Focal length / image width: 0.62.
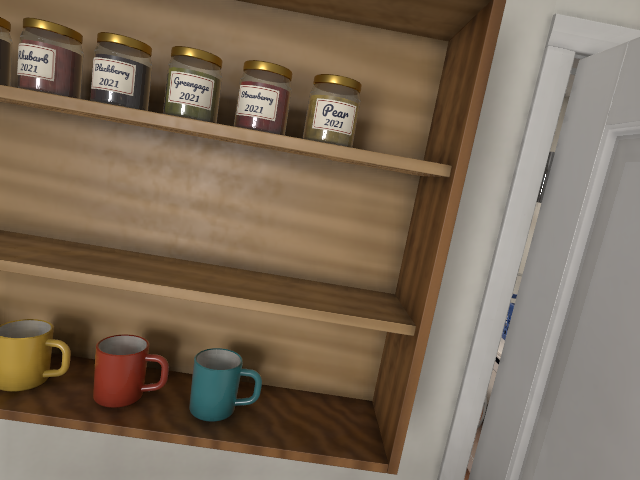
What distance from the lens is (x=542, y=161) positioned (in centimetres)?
70.0

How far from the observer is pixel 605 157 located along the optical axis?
23.43 inches

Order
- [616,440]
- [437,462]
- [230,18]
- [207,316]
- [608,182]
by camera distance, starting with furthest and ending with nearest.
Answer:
[437,462]
[207,316]
[230,18]
[608,182]
[616,440]

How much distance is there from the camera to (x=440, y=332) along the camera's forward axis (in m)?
0.758

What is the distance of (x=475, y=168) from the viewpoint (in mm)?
708

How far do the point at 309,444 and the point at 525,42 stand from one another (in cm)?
73.8

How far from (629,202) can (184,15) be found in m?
0.709

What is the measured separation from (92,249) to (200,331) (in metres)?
0.230

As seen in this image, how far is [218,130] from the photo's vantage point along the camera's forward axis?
0.528 metres

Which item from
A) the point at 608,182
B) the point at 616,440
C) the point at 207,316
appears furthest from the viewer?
the point at 207,316

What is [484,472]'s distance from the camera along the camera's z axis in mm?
760

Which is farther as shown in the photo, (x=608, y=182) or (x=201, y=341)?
(x=201, y=341)

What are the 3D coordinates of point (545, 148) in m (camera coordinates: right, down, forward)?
(0.390, -0.158, 0.696)

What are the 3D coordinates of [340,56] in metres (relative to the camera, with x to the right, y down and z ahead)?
(0.034, -0.300, 0.659)

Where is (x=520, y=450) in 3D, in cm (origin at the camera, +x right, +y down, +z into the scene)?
(33.7, 35.4, 67.6)

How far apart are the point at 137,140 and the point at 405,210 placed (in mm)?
471

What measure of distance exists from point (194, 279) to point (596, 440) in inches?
23.43

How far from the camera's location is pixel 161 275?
1.981 feet

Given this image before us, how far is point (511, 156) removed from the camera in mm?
705

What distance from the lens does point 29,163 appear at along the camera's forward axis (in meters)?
0.679

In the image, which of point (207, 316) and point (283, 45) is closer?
point (283, 45)

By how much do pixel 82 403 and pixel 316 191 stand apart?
495mm

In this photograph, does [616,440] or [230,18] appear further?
[230,18]
